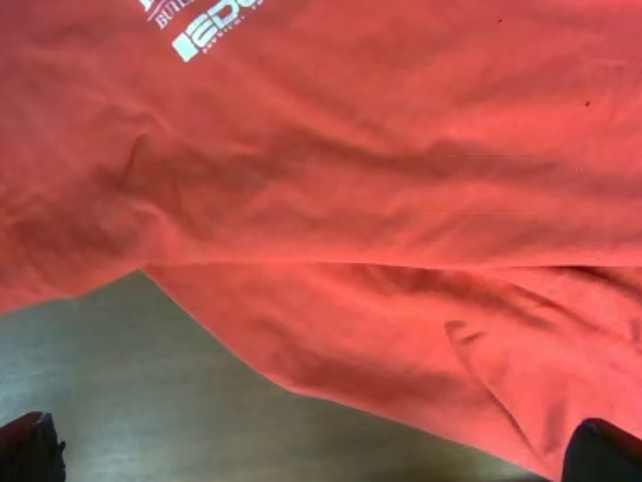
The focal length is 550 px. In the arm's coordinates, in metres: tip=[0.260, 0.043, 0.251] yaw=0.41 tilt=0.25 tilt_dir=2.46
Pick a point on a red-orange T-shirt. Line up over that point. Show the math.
Red-orange T-shirt: pixel (464, 162)
Going straight down, the gripper lands at: (361, 214)
Error right in the picture ≈ 0.063 m
Error up in the picture ≈ 0.034 m
Picture right, in the arm's axes = (cos(yaw), sin(yaw)) = (cos(0.41), sin(0.41)) = (0.917, 0.399)
Picture up, in the arm's axes = (-sin(yaw), cos(yaw)) = (-0.399, 0.917)
Move = error right * picture right + error up * picture up = 0.063 * (0.917, 0.399) + 0.034 * (-0.399, 0.917) = (0.044, 0.056) m
New position = tip + move = (0.260, 0.043) + (0.044, 0.056) = (0.304, 0.099) m
Distance to move = sqrt(0.044^2 + 0.056^2) = 0.071 m
Lined up to begin with (within 0.02 m)? 0.071 >= 0.02, so no
